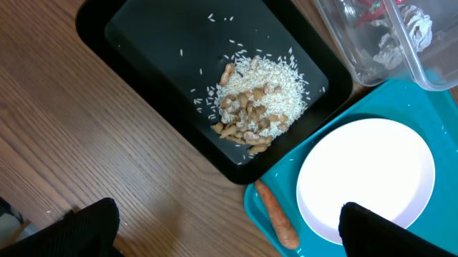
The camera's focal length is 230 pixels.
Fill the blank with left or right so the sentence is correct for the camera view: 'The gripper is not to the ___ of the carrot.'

Right

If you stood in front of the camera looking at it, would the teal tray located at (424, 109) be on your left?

Yes

